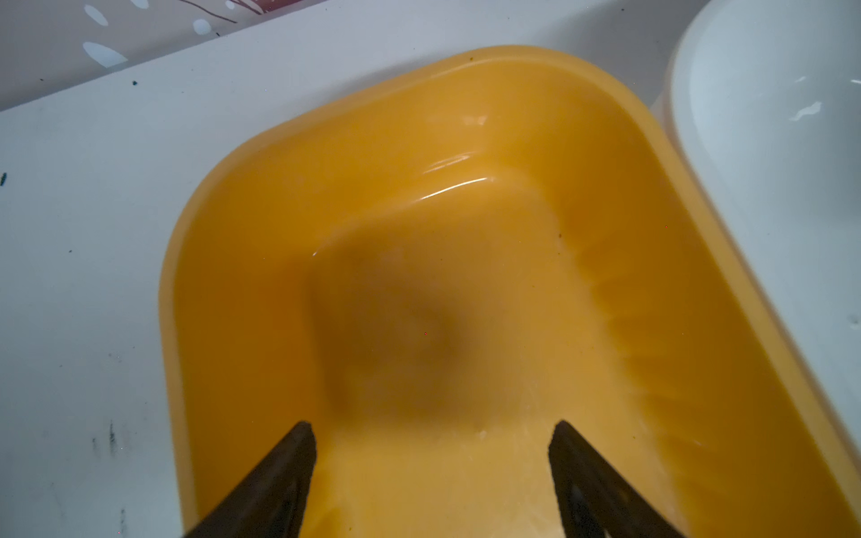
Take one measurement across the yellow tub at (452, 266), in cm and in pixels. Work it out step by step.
Actual span ≈ 17.3 cm
Opposite edges: (161, 293), (757, 291)
Apparent span = √((757 - 161)² + (293 - 291)²) = 596 px
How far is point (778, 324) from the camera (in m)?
0.077
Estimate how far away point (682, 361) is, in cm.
10.0
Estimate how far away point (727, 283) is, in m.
0.080
